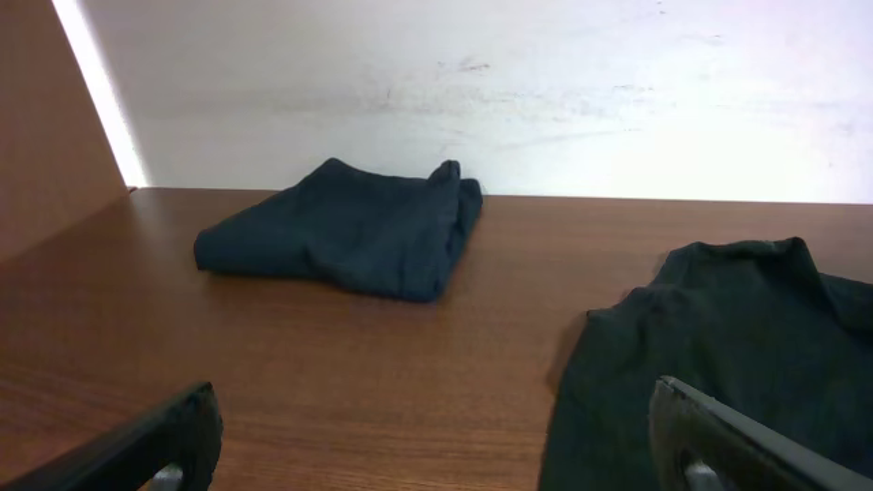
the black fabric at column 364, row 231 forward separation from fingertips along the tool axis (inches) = 14.3
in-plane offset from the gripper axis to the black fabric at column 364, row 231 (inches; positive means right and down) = -3.1, 4.8
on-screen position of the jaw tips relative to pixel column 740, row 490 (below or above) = above
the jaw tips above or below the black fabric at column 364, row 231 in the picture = below
